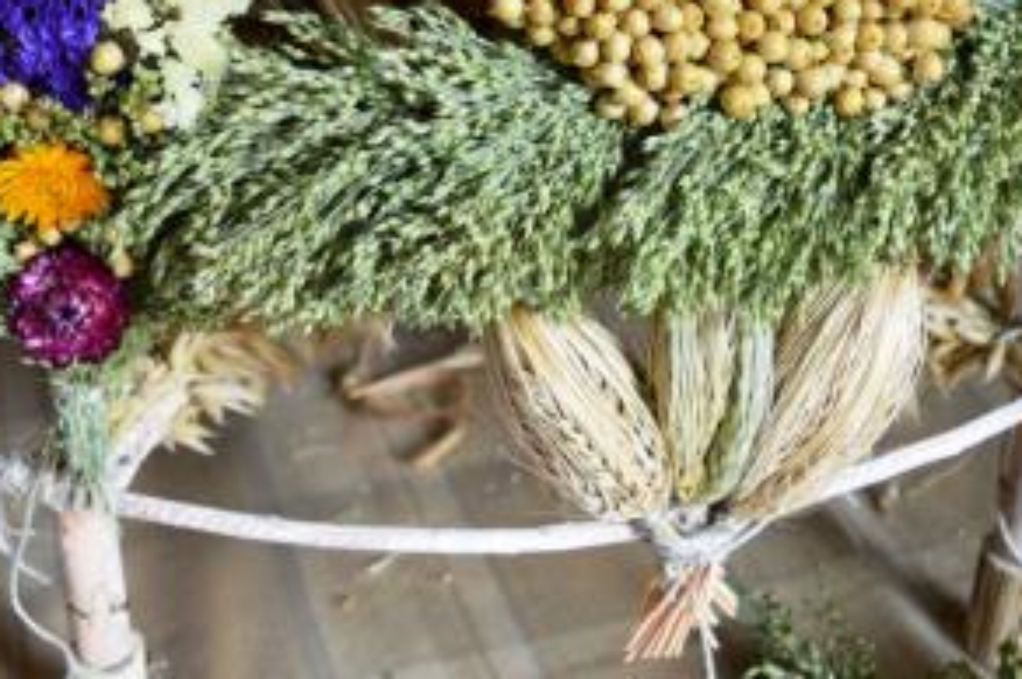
> Find the distance between the spot at [85, 509] and the camera.
a. 66.1cm
b. 15.6cm
c. 40.8cm
d. 25.2cm
a
> In this picture, how far from the camera is the spot at [726, 155]?
a. 62.6cm
b. 131.8cm
a
> Less than 29cm between the lens and the straw bundle at [708, 425]?
a. Yes
b. No
b
> Which is at less depth: the white plastic hoop or the spot at [911, 509]?
a. the spot at [911, 509]
b. the white plastic hoop
b
